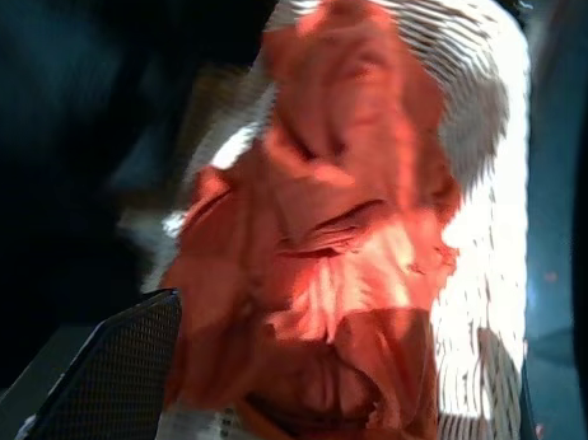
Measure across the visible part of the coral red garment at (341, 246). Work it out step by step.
Actual span: about 13.2 cm
Edges: (183, 230), (453, 258)
Span in the image = sqrt((453 - 183)^2 + (258 - 230)^2) = 271 px
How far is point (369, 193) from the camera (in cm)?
21.3
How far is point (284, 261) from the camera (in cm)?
21.5
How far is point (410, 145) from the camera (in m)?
0.234
